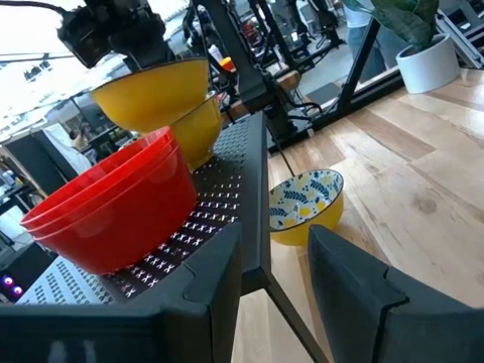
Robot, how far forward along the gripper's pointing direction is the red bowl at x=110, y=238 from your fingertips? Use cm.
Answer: 7.0 cm.
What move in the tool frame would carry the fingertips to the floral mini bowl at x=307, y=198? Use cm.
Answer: Right by 6.3 cm / down by 10.9 cm / forward by 30.4 cm.
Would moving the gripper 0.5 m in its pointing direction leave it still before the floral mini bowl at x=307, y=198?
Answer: No.
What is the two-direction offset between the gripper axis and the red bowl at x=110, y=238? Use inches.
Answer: Left by 3.6 in / down by 1.5 in.
